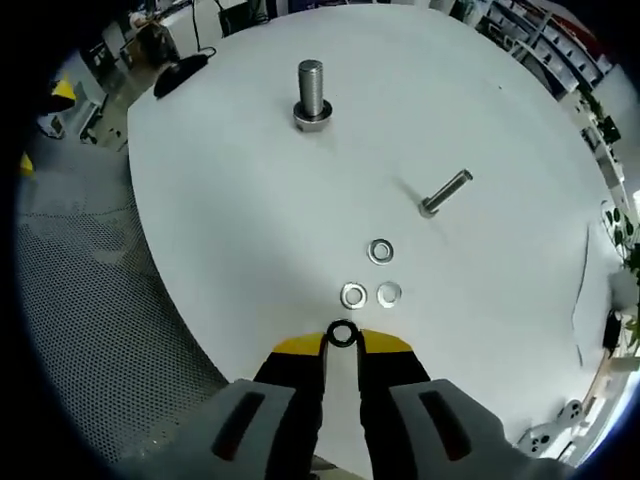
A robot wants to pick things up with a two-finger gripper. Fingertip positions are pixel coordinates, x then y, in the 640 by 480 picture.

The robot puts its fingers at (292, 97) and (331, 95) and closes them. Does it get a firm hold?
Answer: Yes

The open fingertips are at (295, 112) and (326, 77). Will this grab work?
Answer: Yes

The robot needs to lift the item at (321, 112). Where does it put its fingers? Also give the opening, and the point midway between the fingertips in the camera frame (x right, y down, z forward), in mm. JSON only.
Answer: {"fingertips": [[294, 88], [327, 99]], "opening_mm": 34, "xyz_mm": [-19, -122, 145]}

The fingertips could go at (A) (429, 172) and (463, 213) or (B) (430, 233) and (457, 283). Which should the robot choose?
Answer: A

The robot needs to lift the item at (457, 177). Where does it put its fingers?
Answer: [[434, 180], [455, 208]]

